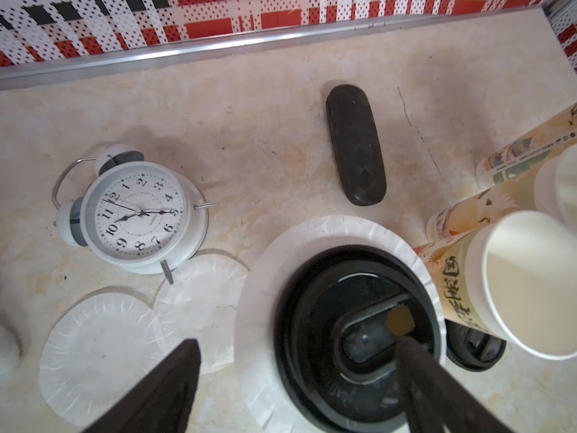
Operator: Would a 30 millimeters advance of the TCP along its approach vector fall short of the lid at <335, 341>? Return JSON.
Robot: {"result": false}
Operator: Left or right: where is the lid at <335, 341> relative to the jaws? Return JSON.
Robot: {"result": "right"}
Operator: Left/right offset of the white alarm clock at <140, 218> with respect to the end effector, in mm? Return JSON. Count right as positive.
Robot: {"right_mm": -163}
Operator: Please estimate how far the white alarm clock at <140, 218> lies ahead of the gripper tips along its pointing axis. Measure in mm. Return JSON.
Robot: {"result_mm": 162}
